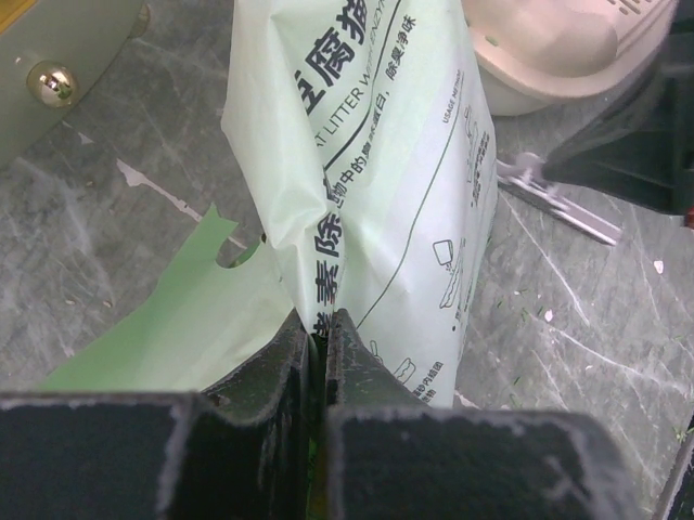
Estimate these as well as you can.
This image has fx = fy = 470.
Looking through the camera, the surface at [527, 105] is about 29.0 centimetres away.
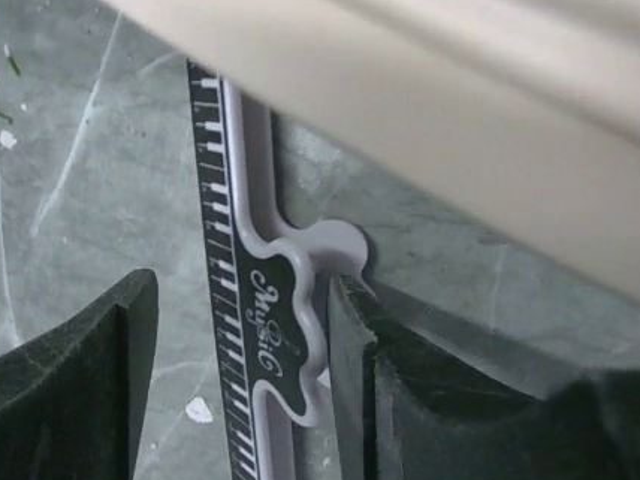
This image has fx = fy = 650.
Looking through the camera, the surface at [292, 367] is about 15.5 centimetres away.
